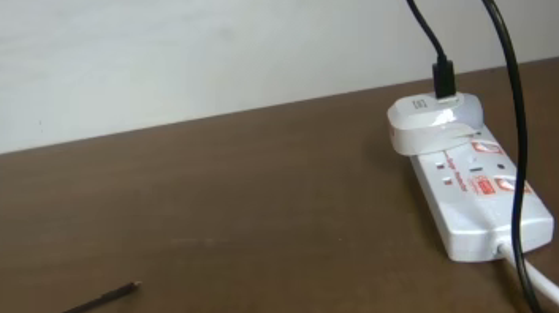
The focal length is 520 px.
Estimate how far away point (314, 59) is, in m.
0.592
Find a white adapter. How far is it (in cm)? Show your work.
Position in the image: (433, 124)
Edge pixels: (391, 129), (482, 114)
Size in the image = √((482 − 391)² + (129 − 114)²) = 92 px
True size ≈ 7.1 cm
Distance = focal length × true size / size in the image = 520 × 7.1 / 92 = 40.1 cm
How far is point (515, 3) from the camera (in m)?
0.536
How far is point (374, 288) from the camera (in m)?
0.334
